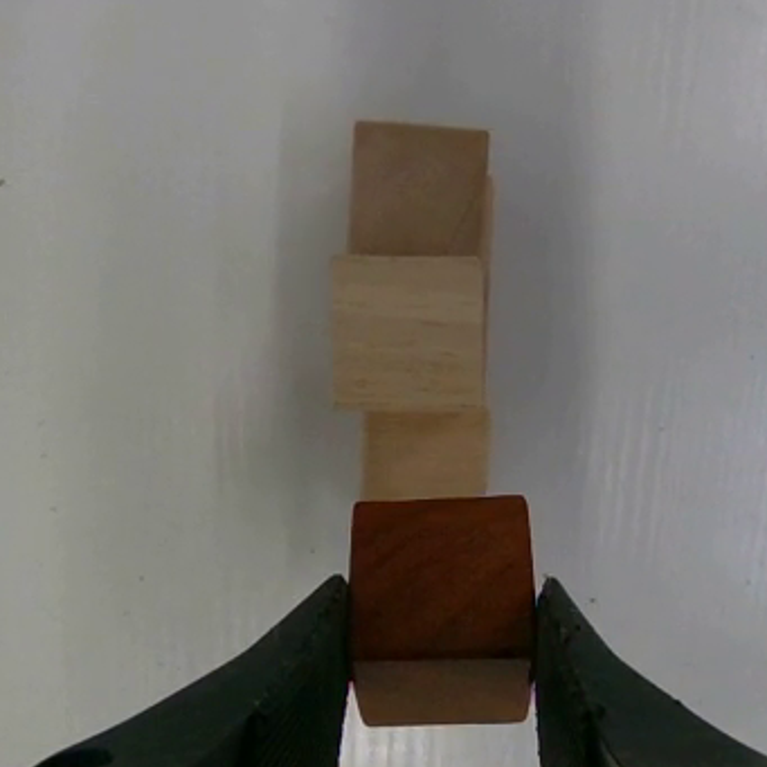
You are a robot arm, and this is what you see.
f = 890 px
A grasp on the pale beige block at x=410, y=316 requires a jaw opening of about 28 mm.
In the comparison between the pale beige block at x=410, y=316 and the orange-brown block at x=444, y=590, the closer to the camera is the orange-brown block.
